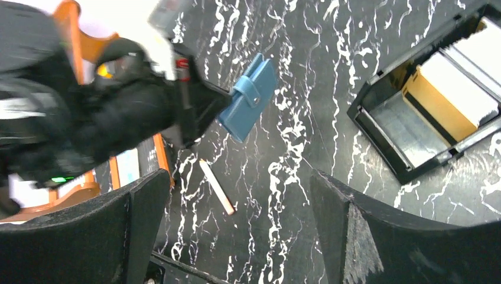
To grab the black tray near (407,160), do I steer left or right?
Right
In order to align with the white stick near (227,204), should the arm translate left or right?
Left
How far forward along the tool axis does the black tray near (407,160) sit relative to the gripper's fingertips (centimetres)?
Roughly 9.5 centimetres
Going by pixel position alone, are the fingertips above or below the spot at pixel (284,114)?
Below
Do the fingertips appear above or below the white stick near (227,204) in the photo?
Above
